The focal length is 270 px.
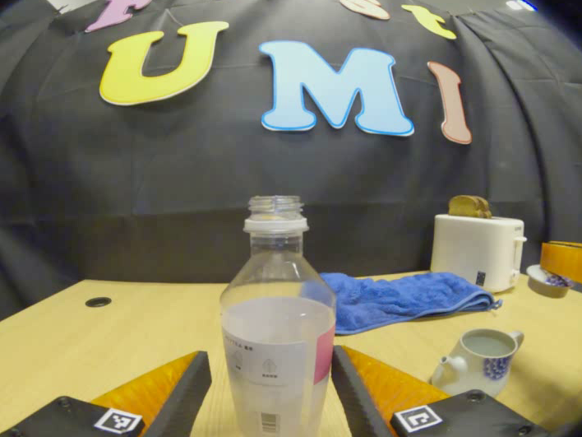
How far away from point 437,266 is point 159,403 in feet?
2.273

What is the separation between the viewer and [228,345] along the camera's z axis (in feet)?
0.360

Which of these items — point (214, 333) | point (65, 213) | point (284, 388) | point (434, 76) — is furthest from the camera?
point (434, 76)

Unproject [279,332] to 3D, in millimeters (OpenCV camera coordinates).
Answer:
(-4, 55, 102)

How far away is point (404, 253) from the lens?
64.7cm

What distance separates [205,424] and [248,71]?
732mm

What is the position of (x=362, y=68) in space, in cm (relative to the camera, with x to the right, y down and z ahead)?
(20.4, -46.0, 58.4)

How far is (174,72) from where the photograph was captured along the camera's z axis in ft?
1.693

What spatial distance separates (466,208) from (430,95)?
0.393m

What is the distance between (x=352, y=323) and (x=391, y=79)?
69.0cm

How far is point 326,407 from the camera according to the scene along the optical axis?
18.3 cm

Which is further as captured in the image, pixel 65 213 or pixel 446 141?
pixel 446 141

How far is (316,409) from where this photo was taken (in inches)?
4.41

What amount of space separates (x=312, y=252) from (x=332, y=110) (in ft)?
1.273

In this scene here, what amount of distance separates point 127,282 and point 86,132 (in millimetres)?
463

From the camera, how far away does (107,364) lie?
217mm

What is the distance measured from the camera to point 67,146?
1.583 ft

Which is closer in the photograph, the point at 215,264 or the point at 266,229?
the point at 266,229

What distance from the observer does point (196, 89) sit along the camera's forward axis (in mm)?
531

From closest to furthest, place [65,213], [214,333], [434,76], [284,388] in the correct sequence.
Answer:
1. [284,388]
2. [214,333]
3. [65,213]
4. [434,76]

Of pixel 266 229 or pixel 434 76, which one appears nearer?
pixel 266 229

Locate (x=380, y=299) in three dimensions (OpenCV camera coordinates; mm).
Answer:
(158, 154, 417)

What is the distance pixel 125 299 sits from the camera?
44.5 centimetres
